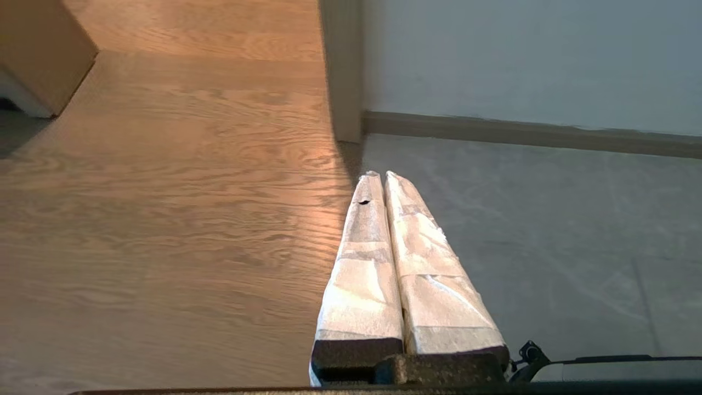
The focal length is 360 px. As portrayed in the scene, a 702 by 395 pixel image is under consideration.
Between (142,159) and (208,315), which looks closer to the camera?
(208,315)

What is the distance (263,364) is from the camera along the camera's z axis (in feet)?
2.225

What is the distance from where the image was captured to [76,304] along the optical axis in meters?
0.749

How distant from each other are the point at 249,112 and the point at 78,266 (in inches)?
21.58

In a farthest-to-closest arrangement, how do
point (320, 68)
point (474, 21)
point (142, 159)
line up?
point (320, 68) → point (142, 159) → point (474, 21)

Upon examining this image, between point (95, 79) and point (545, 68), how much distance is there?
1222 millimetres

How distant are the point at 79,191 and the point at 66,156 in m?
0.135

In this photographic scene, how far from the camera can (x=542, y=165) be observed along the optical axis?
0.881 meters

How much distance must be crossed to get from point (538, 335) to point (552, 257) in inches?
6.89

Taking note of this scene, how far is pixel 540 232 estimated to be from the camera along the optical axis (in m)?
0.792

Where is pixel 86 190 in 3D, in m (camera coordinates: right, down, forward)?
(-0.665, -0.033, 0.890)

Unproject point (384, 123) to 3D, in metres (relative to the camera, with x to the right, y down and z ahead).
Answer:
(0.082, -0.202, 0.908)

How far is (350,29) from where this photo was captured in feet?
2.101

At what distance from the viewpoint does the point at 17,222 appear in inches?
33.44

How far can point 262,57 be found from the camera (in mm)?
1101

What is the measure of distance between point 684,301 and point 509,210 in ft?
1.216

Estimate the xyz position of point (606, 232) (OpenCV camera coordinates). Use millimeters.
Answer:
(567, 66, 791)

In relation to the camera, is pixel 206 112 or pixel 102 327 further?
pixel 206 112

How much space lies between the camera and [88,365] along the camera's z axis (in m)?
0.691

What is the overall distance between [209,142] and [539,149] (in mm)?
855

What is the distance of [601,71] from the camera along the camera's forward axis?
721 millimetres

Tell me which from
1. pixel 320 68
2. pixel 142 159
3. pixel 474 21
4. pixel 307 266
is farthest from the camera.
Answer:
pixel 320 68

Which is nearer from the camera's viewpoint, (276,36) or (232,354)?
(232,354)
